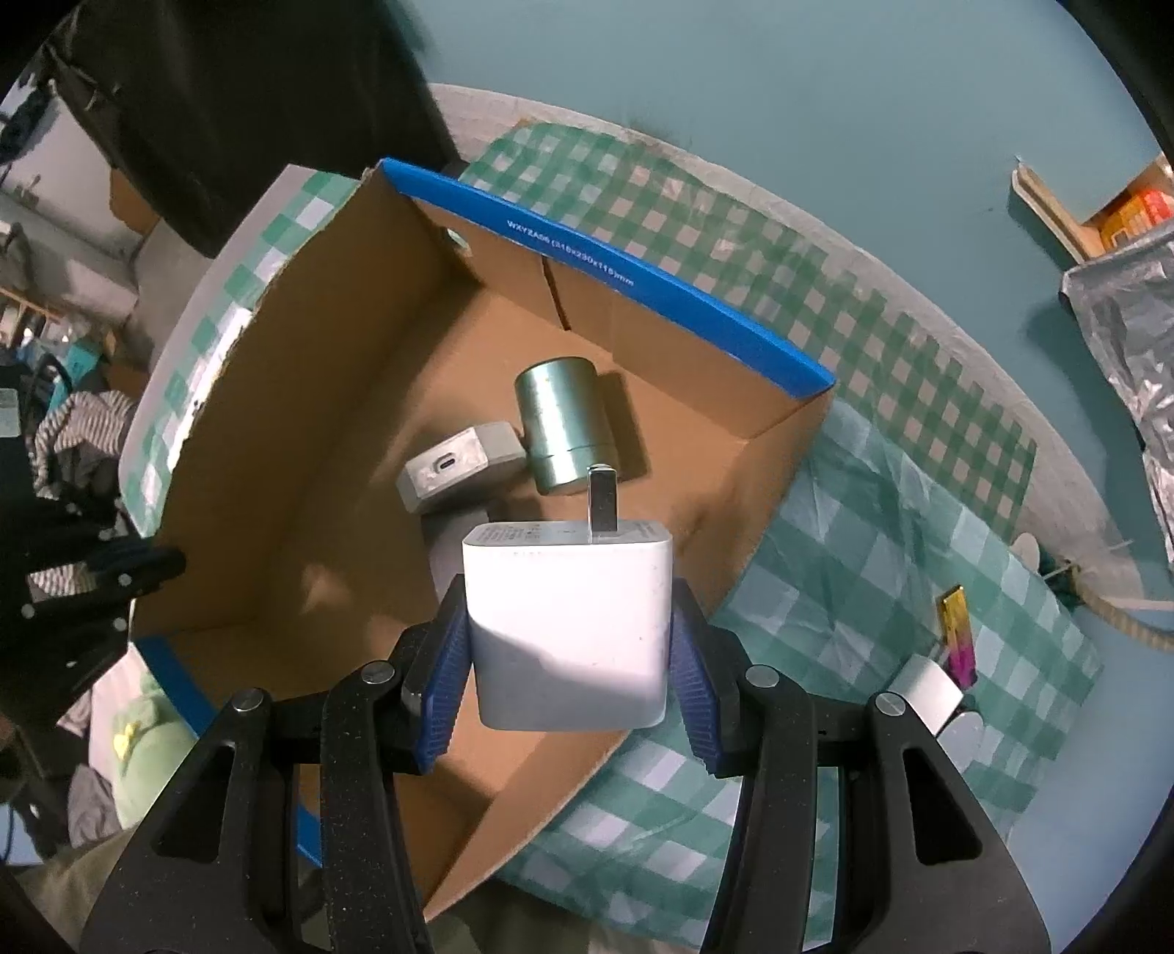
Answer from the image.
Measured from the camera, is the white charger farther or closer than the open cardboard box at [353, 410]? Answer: closer
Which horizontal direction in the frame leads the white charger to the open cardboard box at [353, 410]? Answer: left
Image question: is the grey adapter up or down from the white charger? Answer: up
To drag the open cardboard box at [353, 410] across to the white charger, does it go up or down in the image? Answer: down
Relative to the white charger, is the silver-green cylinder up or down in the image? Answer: up
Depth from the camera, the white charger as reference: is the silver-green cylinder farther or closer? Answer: farther
